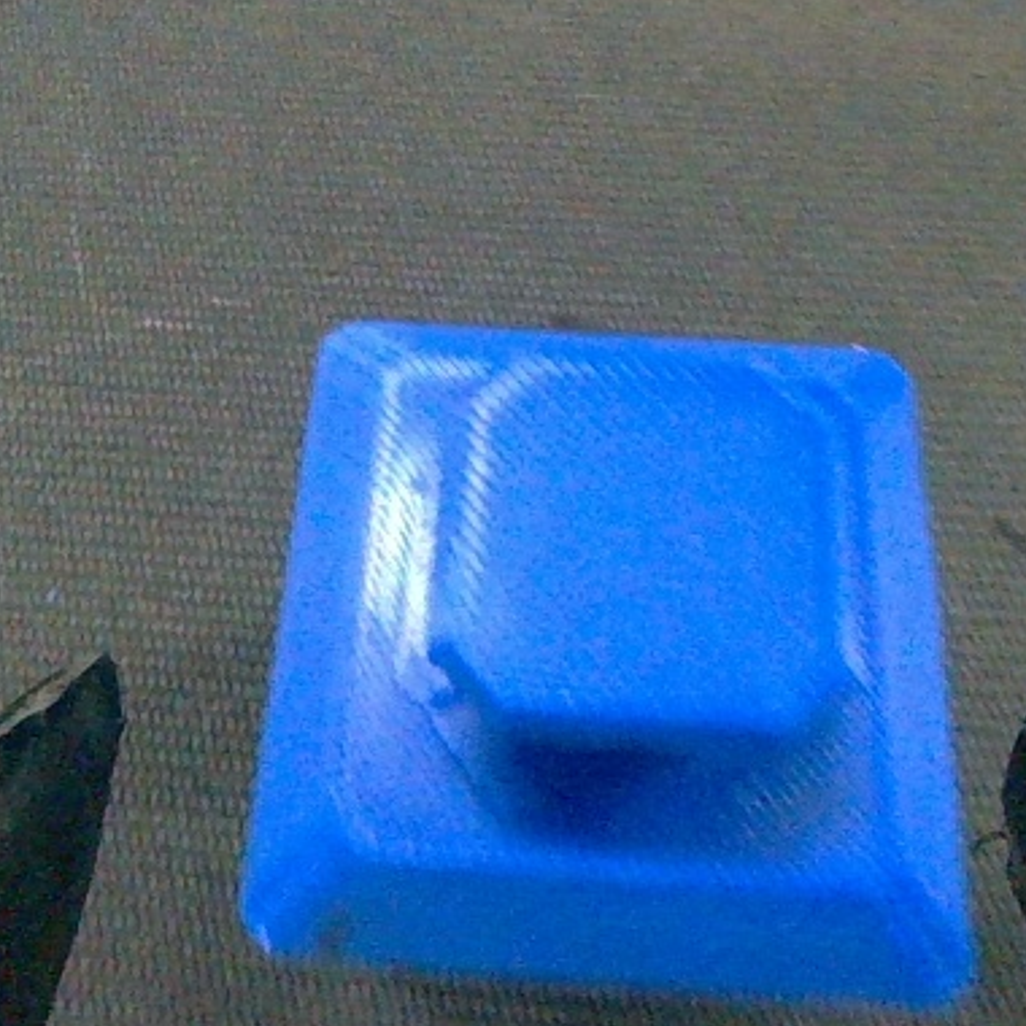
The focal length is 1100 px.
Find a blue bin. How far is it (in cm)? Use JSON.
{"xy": [606, 733], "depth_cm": 6.5}
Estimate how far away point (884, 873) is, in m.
0.074
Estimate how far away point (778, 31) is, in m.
0.194
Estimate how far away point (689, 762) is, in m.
0.071
